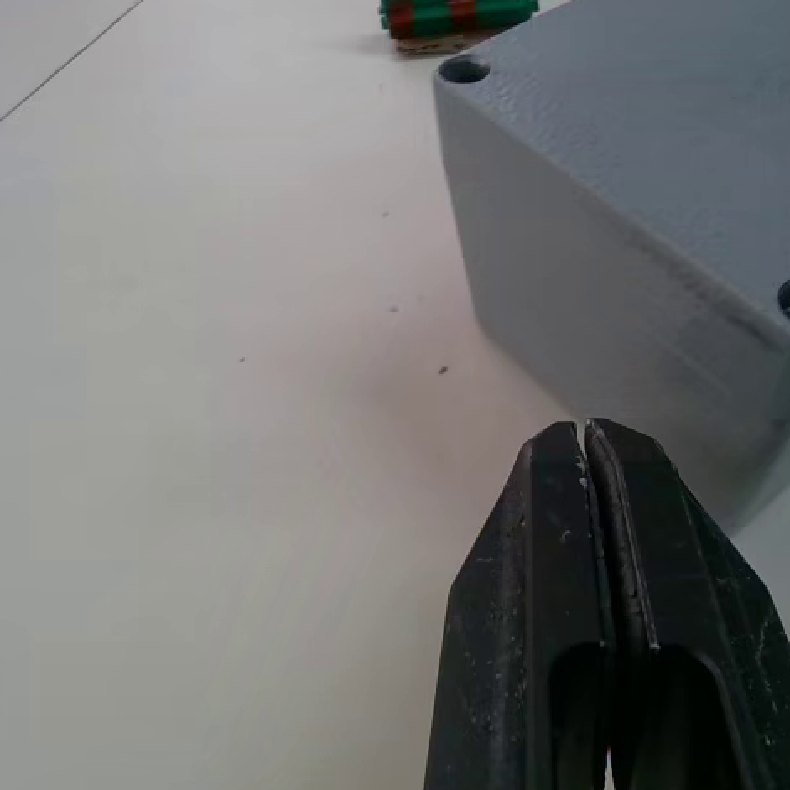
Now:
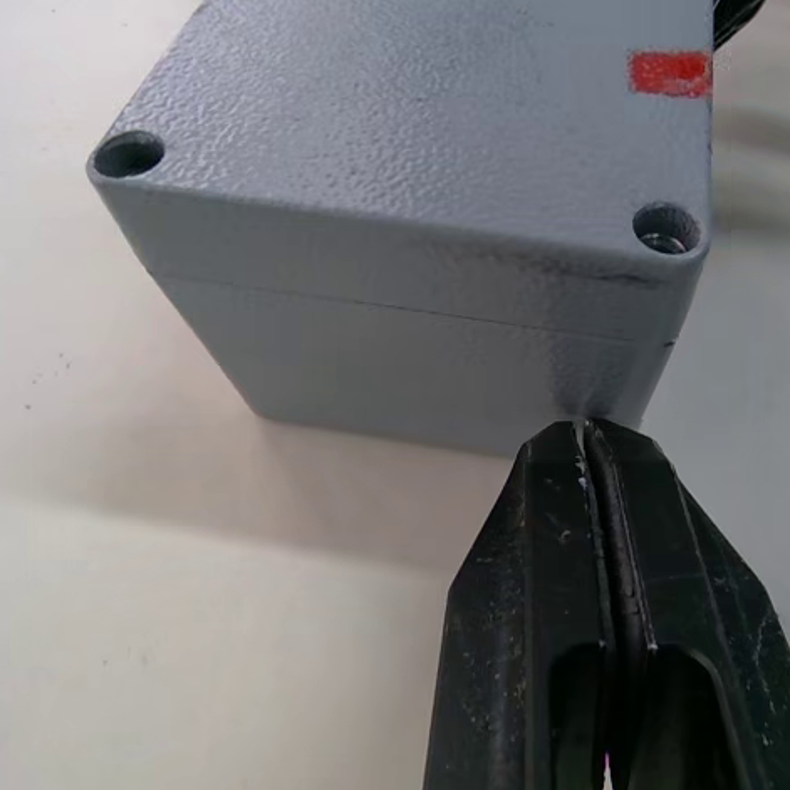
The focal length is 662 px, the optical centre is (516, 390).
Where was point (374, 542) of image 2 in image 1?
hidden
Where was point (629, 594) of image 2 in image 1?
on the gripper
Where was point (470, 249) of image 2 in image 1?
moved
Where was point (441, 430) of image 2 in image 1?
hidden
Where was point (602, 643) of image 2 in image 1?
on the gripper
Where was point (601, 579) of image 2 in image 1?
on the gripper
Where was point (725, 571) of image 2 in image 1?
on the gripper
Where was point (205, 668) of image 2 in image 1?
out of view
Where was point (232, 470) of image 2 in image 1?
hidden
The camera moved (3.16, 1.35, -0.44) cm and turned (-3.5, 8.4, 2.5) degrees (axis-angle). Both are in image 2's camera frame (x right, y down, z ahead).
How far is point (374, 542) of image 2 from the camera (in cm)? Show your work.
Same point in image 1: hidden, so can't triangulate
Depth ≈ 11.2 cm
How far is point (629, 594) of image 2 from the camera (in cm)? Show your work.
Same point in image 1: it moves with the camera, so can't triangulate
Depth ≈ 6.2 cm
